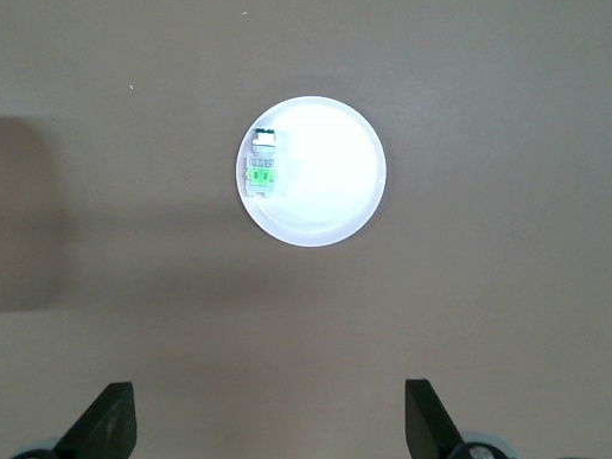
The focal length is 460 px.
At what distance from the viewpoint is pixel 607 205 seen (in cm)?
58.8

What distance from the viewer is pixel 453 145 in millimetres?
577

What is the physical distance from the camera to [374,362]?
2.044 ft

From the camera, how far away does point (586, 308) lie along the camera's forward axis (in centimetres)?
61.0

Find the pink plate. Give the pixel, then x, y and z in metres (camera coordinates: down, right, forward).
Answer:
[327,190], at (-0.050, 0.028, 0.584)

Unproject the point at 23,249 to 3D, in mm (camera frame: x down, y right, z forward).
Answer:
(27, -376, 601)

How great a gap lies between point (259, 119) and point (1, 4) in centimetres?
34.9

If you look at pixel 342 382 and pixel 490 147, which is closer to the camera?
pixel 490 147

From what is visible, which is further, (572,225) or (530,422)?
(530,422)

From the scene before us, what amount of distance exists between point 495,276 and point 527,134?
0.186 metres

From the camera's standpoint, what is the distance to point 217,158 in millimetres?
581

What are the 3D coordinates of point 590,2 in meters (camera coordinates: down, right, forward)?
(-0.274, 0.343, 0.549)

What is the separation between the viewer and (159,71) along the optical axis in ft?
1.851

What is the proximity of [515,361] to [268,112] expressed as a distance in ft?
1.520

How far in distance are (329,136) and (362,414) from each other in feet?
1.243

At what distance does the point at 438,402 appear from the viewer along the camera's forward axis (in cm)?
13.0

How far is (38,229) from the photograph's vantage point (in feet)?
1.956

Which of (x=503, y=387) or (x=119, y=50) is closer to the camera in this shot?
(x=119, y=50)
